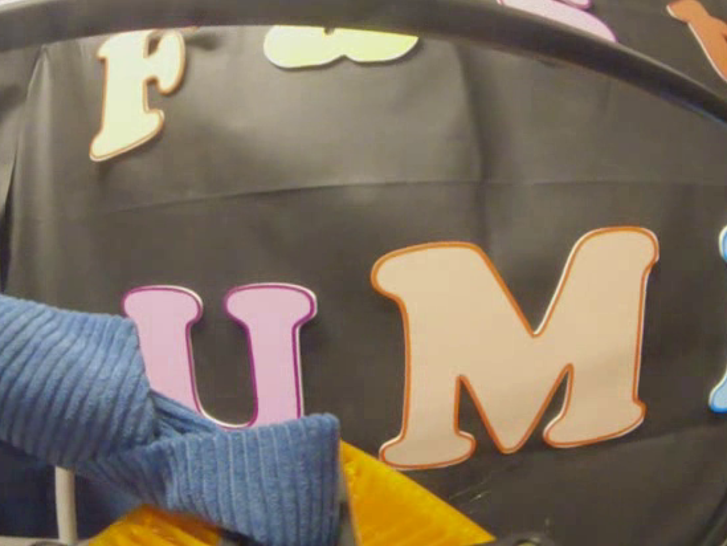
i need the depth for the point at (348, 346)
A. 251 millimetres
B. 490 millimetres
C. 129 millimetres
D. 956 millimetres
B
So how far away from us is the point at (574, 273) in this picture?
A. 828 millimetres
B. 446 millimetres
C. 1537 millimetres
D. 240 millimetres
B
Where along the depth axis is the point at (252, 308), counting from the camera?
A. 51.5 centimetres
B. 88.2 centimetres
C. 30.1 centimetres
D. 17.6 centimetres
A
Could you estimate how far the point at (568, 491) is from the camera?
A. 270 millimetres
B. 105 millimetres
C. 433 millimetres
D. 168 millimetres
C
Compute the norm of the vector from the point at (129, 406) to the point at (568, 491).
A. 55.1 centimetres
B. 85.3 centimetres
A
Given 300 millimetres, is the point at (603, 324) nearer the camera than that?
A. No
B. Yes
A
